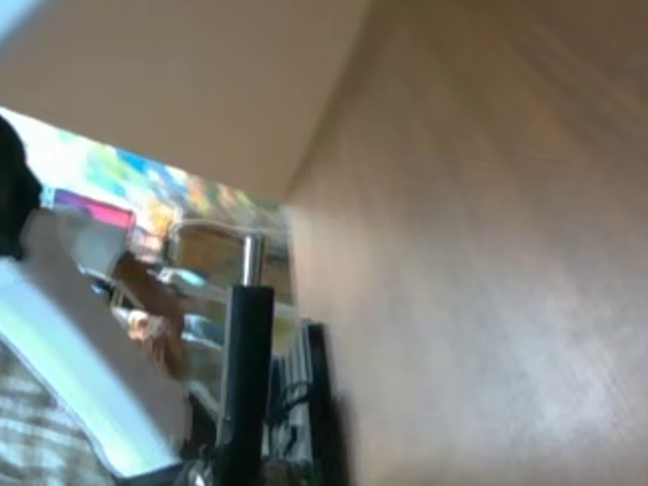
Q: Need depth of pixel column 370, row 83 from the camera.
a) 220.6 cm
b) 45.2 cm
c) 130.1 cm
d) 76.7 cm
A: d
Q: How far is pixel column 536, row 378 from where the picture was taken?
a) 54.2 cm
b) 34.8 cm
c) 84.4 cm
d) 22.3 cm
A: b
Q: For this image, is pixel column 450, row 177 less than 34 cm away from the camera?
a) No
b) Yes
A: a
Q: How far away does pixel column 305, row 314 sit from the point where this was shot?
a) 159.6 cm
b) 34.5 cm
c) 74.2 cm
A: c
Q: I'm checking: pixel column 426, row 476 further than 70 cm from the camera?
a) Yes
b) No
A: b
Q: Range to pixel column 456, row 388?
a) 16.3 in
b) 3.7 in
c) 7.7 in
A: a
